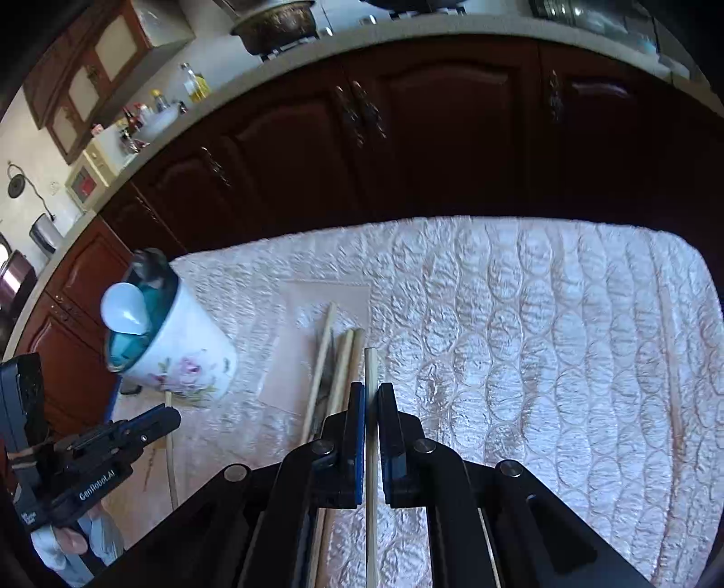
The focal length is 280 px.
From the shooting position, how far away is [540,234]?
0.197 metres

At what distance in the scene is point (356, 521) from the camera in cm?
16.5

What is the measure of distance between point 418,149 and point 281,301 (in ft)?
1.554

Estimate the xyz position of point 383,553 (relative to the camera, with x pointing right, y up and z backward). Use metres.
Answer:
(0.013, -0.163, -0.146)

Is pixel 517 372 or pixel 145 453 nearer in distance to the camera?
pixel 517 372

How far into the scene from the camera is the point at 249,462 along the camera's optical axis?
214mm

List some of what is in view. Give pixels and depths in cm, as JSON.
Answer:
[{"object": "quilted white cloth", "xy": [521, 339], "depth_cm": 19.8}, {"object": "cup", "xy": [181, 358], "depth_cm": 20.7}]

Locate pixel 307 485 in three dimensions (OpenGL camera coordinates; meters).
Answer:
(-0.015, -0.042, -0.062)

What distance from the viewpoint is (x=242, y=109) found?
0.460 meters

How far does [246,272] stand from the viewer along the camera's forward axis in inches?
11.91

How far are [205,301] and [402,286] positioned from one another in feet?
0.859

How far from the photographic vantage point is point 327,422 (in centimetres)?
9.6

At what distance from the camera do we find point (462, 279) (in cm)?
22.1

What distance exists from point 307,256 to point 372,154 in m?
0.427

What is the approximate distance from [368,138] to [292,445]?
0.594 m

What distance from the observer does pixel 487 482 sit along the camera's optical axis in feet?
0.208

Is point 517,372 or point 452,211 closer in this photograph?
point 517,372

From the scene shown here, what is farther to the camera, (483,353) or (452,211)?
(452,211)
